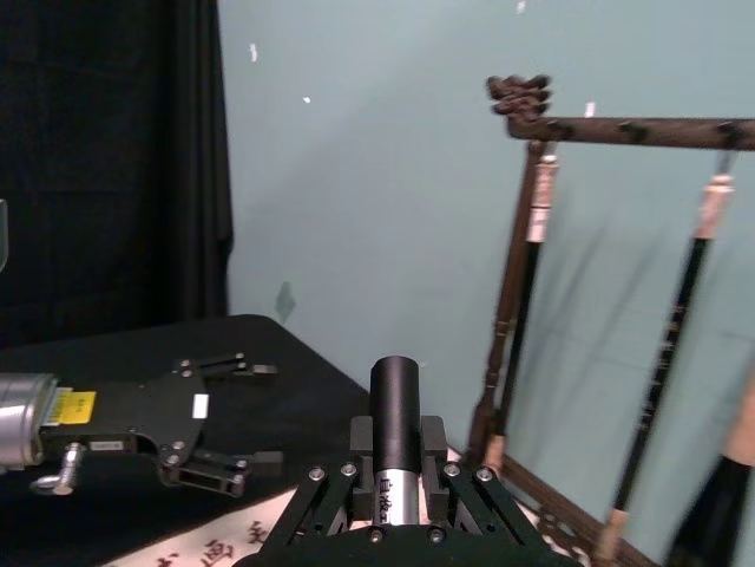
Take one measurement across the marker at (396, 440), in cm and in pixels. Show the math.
Real size ≈ 1.6 cm
Edges: (373, 441), (420, 439)
Size in the image = √((420 - 373)² + (441 - 439)²) = 47 px
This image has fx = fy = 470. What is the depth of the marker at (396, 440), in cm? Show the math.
Distance = focal length × real size / size in the image = 470 × 1.6 / 47 = 16.0 cm
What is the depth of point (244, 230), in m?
0.907
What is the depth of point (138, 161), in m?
0.888
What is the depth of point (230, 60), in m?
0.890
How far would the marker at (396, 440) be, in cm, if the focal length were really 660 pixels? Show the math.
Distance = focal length × real size / size in the image = 660 × 1.6 / 47 = 22.5 cm
